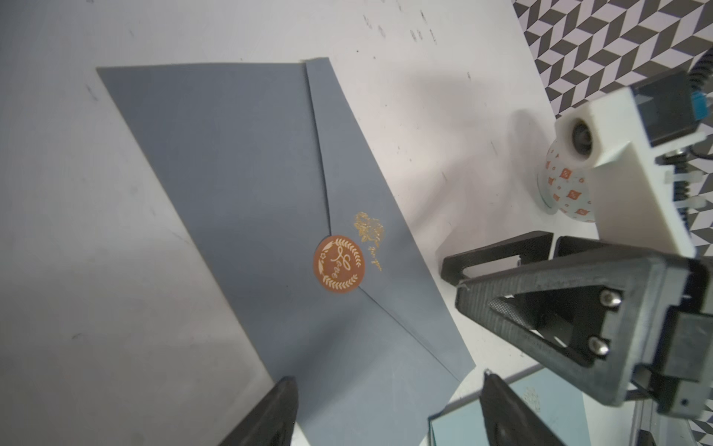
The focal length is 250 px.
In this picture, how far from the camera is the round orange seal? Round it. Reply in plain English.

Its depth is about 0.14 m.

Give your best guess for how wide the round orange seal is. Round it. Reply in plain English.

Roughly 0.03 m.

